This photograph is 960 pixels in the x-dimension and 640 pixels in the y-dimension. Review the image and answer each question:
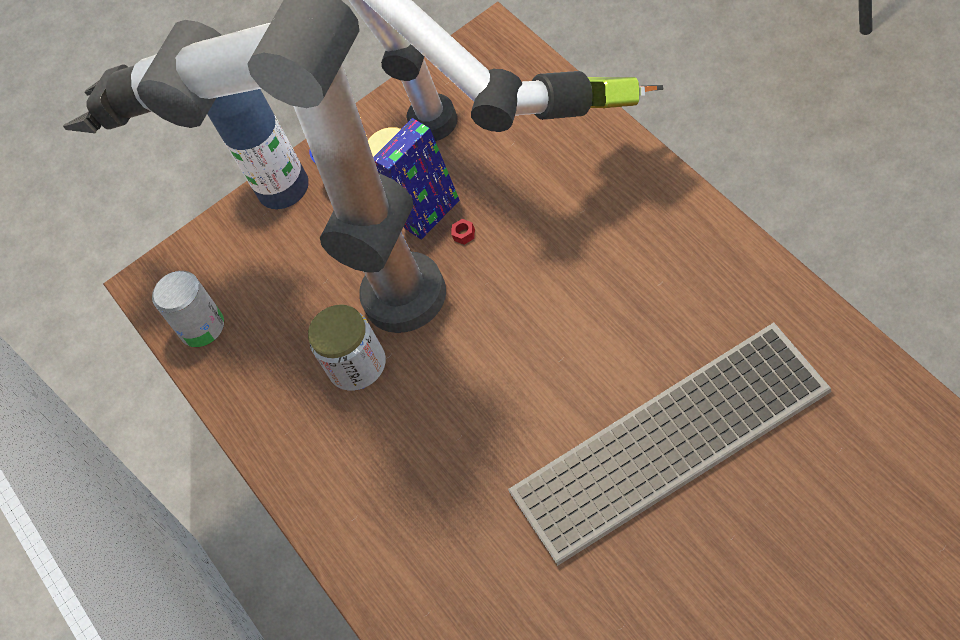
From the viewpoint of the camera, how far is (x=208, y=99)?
6.506 ft

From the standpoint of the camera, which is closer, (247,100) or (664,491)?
(664,491)

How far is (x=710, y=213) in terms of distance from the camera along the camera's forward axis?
86.98 inches

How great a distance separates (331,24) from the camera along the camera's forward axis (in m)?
1.745

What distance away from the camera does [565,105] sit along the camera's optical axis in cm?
209.6

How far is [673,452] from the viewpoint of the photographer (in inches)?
78.75

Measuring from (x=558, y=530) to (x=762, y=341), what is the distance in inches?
15.11

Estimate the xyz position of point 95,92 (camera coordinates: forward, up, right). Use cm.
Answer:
(206.7, 31.3, -52.9)

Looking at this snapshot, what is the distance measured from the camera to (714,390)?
2035 mm

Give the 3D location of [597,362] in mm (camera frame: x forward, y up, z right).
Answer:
(2121, -60, 166)

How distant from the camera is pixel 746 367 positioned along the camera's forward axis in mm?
2042

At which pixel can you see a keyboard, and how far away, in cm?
(667, 442), 201.0 cm

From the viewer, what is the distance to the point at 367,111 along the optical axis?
8.126ft

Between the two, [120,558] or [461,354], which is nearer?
[120,558]

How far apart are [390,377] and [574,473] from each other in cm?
33.3

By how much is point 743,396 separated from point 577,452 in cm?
23.5

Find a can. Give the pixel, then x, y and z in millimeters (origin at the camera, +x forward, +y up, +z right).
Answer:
[188, 308], at (2217, 17, -430)

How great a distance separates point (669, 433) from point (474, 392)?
0.968ft

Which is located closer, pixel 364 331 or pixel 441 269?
pixel 364 331
